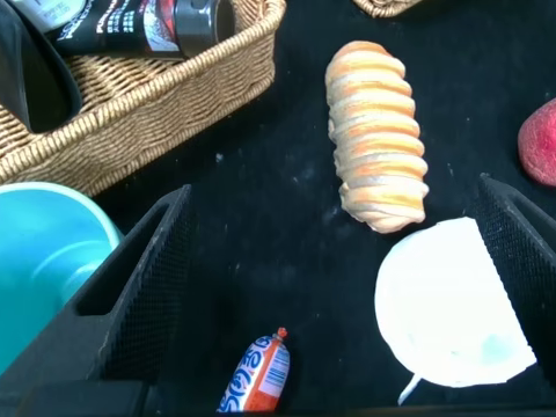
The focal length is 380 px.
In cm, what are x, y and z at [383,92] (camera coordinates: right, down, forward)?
(7.3, -8.0, 25.1)

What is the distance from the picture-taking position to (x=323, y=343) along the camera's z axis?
23.4 centimetres

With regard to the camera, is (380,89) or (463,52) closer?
(380,89)

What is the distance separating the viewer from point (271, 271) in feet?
0.809

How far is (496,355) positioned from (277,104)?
23.0 cm

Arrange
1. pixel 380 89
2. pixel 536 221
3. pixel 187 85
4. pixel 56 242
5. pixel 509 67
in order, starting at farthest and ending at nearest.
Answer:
pixel 509 67 > pixel 380 89 > pixel 187 85 > pixel 56 242 > pixel 536 221

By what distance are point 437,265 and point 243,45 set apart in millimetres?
189

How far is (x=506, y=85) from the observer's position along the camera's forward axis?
31.1 centimetres

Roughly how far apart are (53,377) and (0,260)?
15.1 cm

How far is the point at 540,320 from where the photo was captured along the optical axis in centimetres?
8.3

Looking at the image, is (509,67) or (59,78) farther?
(509,67)

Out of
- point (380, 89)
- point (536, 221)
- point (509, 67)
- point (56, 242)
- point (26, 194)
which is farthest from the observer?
point (509, 67)

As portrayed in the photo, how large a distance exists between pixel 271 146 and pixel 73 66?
0.156 meters

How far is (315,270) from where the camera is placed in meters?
0.249

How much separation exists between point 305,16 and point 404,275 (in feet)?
0.760

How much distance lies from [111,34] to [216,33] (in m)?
0.074

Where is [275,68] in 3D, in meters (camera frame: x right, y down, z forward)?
(-0.002, -0.112, 0.300)

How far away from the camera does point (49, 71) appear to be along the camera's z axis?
0.234 m

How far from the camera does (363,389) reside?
225 millimetres

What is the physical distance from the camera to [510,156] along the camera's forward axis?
287mm

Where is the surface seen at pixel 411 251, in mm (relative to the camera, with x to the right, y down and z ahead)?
(91, 30, 248)

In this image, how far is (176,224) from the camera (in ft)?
0.331

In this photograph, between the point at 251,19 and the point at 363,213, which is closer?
the point at 363,213
